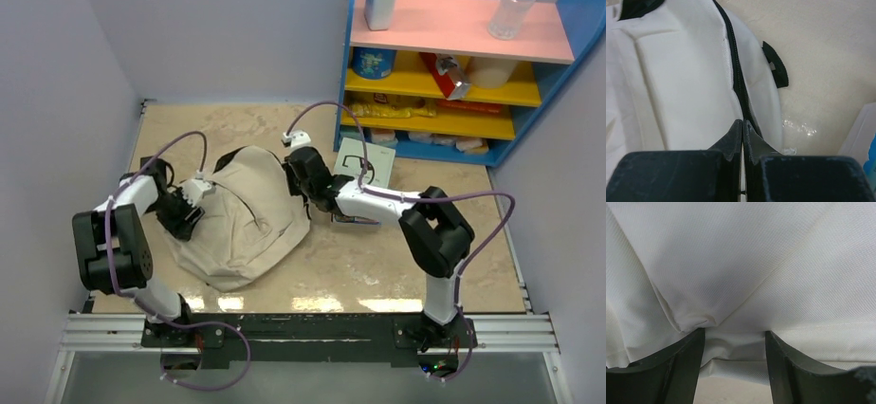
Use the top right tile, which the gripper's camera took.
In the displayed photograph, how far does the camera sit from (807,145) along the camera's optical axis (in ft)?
0.732

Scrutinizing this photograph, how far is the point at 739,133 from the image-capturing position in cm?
10.7

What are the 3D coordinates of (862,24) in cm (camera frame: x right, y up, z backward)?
(16.8, 11.4, -23.4)

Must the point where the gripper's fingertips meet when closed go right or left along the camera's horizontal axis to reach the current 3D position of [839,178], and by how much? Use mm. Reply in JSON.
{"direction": "right", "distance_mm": 19}

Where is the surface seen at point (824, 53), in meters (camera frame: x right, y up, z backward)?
(0.114, 0.071, -0.234)

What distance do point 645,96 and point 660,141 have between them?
0.071 m

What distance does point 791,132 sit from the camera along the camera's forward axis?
22.7 cm

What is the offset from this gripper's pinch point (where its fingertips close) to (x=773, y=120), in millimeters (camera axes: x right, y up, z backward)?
(39, -4, -70)

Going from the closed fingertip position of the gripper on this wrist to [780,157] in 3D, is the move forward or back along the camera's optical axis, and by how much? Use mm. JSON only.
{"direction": "back", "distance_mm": 117}

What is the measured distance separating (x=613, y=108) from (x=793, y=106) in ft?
0.840

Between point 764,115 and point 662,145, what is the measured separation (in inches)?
6.21

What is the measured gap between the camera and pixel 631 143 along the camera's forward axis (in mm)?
232

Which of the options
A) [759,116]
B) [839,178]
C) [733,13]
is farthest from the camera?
[733,13]

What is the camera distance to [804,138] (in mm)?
224

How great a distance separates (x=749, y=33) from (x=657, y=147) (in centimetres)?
21.0

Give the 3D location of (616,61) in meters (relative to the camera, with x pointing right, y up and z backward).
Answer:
(-0.195, 0.064, -0.250)

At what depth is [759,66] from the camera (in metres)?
0.224

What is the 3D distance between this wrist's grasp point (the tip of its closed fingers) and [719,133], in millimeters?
93

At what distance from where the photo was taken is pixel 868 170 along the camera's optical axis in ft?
0.526

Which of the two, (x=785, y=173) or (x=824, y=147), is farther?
(x=824, y=147)

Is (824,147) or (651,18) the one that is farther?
(651,18)

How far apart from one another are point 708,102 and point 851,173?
0.222m

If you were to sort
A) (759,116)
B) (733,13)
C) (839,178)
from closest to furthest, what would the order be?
(839,178)
(759,116)
(733,13)

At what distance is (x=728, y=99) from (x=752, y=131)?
0.406 ft

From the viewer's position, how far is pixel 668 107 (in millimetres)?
251

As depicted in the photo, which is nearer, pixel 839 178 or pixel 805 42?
pixel 839 178

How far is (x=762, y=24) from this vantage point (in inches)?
9.72
